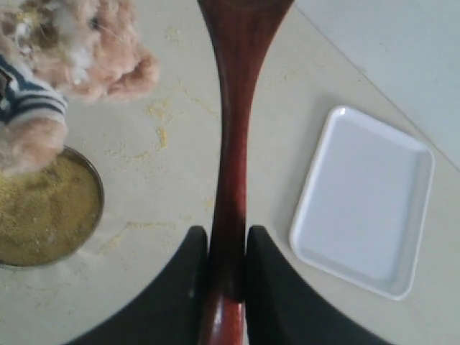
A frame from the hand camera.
For the white tray at pixel (360, 215) and the dark wooden spoon at pixel (241, 25), whose distance to the camera is larger?
Answer:
the white tray
Looking at the picture, what's the actual width of the white tray at pixel (360, 215)?
Answer:
0.195 m
